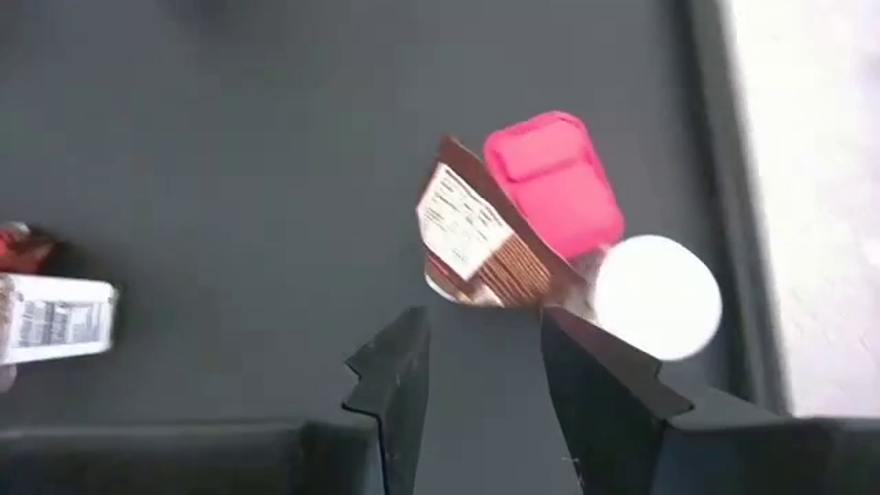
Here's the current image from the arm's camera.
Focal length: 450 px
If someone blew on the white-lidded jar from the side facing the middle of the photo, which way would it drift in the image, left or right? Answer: Right.
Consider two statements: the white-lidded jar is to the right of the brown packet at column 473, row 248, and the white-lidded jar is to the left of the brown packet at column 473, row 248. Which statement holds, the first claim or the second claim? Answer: The first claim.
